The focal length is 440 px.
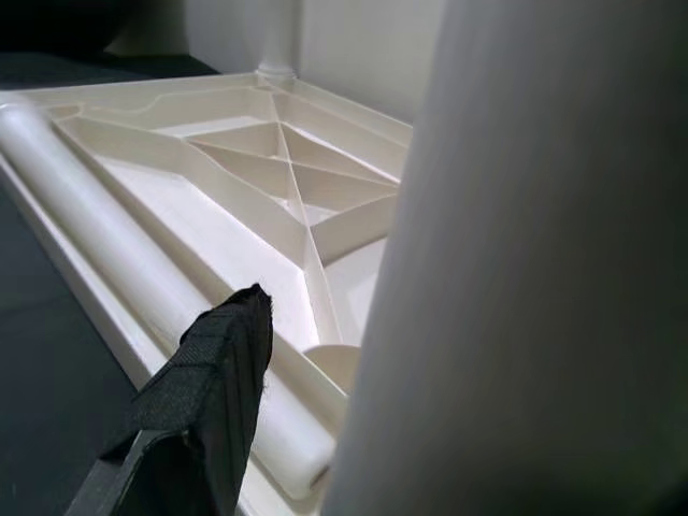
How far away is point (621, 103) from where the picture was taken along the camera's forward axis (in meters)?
0.076

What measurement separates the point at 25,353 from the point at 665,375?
24.9cm

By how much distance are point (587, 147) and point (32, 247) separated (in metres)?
0.301

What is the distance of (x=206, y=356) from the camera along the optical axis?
0.239ft

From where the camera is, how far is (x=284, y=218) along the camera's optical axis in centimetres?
28.4

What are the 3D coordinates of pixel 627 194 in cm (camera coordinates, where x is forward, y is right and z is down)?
(7.5, 4.9, -1.0)

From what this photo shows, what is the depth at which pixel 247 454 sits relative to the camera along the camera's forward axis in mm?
84

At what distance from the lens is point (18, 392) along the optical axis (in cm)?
19.3

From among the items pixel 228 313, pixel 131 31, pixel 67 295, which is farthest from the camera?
pixel 131 31

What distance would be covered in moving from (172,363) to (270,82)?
0.538 metres

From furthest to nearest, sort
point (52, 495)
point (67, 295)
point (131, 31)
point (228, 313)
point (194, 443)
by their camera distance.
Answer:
point (131, 31)
point (67, 295)
point (52, 495)
point (228, 313)
point (194, 443)

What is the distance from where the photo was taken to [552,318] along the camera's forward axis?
5.9 centimetres

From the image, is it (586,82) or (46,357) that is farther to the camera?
(46,357)

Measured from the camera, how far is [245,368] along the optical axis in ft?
0.277

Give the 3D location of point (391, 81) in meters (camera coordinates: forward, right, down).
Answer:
(0.461, 0.052, -0.181)

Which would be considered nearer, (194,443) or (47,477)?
(194,443)

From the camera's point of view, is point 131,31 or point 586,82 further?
point 131,31

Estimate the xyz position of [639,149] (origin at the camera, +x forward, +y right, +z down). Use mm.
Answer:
(74, 51, -18)

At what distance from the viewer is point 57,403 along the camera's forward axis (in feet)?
0.628

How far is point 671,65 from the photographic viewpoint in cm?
7.2

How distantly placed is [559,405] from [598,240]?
2.3 cm

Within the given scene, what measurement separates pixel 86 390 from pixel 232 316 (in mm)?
155
